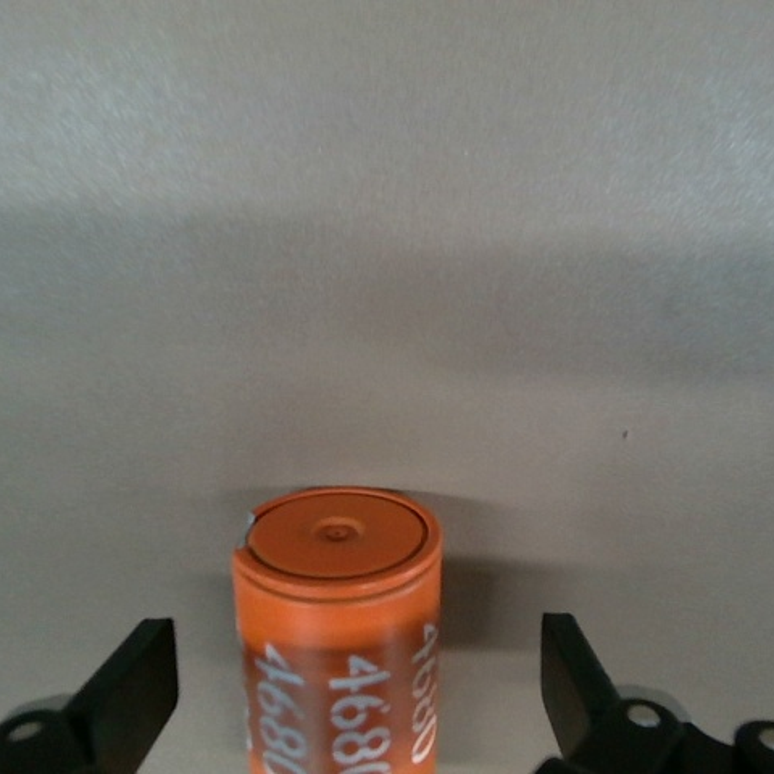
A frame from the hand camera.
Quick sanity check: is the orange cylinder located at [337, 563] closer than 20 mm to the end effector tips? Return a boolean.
False

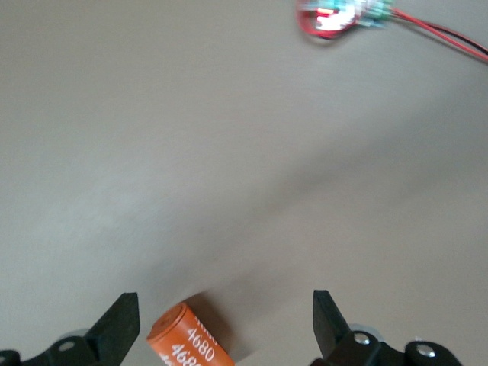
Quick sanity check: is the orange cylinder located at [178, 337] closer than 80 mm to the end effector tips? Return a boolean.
False

